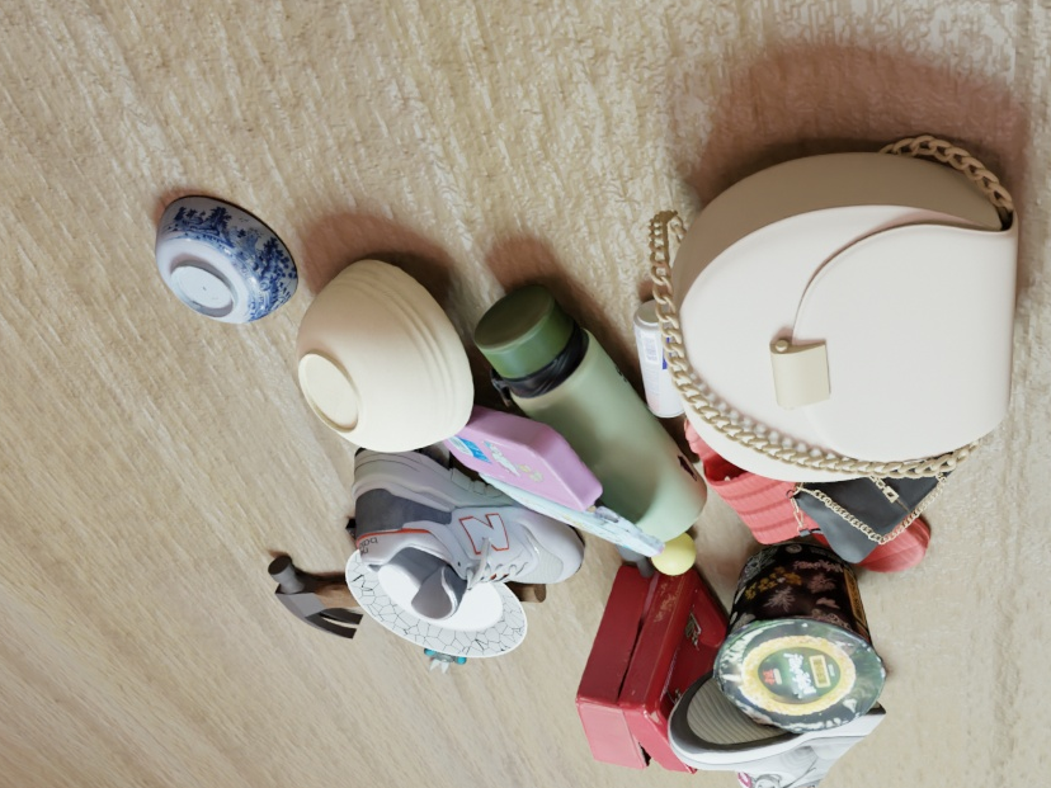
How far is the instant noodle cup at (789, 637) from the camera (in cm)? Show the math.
Opposite edges: (799, 541), (799, 733)
Real size across the view ≈ 16.2 cm
Apparent size = 733 − 541 = 192 px
Focal length ≈ 1160 px
Distance from the camera = focal length × real size / apparent size = 1160 × 16.2 / 192 = 97.9 cm
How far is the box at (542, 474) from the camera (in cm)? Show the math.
Opposite edges: (468, 421), (661, 550)
Real size across the view ≈ 18.3 cm
Apparent size = √((661 − 468)² + (550 − 421)²) = 232 px
Distance from the camera = focal length × real size / apparent size = 1160 × 18.3 / 232 = 91.5 cm
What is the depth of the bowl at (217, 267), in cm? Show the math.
Opposite edges: (156, 262), (296, 262)
Real size across the view ≈ 10.7 cm
Apparent size = 296 − 156 = 140 px
Distance from the camera = focal length × real size / apparent size = 1160 × 10.7 / 140 = 88.7 cm
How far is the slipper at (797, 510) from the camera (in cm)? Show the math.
Opposite edges: (683, 427), (942, 483)
Real size across the view ≈ 20.6 cm
Apparent size = √((942 − 683)² + (483 − 427)²) = 265 px
Distance from the camera = focal length × real size / apparent size = 1160 × 20.6 / 265 = 90.2 cm
